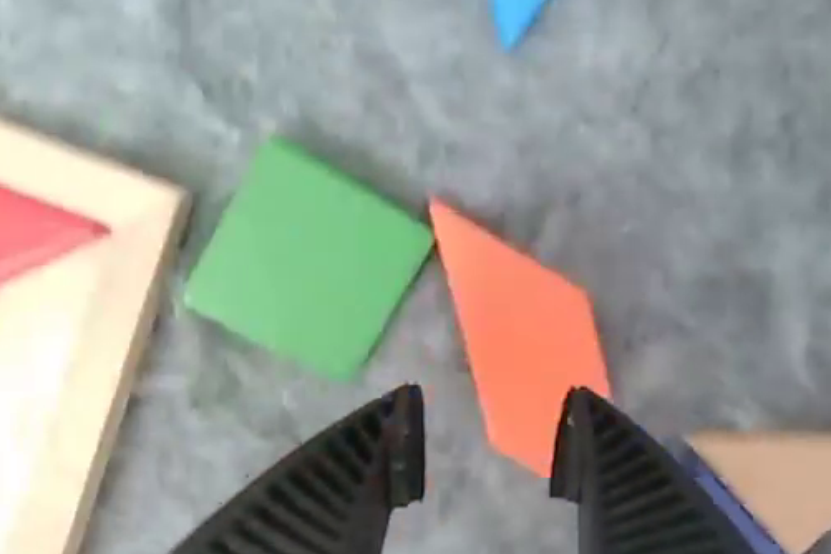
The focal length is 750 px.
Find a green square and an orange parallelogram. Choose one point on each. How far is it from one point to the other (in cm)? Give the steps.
Green square: pixel (309, 256), depth ≈ 14.0 cm
Orange parallelogram: pixel (519, 329), depth ≈ 14.8 cm
Difference in the image plane ≈ 4.2 cm
Depth difference = 14.8 - 14.0 = 0.8 cm
Distance = sqrt(difference in the image plane^2 + depth difference^2) = sqrt(4.2^2 + 0.8^2) = 4.3 cm
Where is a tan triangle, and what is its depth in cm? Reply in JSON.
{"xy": [796, 475], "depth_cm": 15.5}
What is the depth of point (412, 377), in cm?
15.4
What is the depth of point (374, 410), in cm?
11.7
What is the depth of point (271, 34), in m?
0.144
